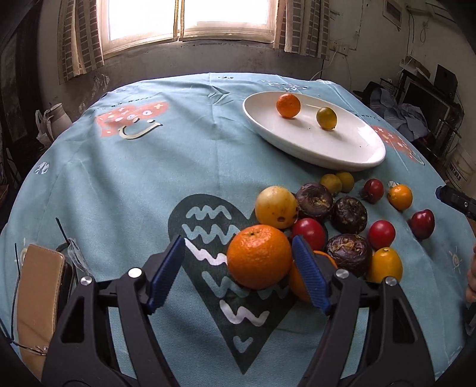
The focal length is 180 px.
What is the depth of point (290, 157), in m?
0.23
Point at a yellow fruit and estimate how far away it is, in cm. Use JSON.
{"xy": [276, 208], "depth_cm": 14.3}
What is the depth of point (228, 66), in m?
0.91
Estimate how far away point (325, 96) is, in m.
0.42
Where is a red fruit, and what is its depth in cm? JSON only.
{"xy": [308, 227], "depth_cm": 13.6}
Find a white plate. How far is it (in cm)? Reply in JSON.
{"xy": [352, 147], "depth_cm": 26.4}
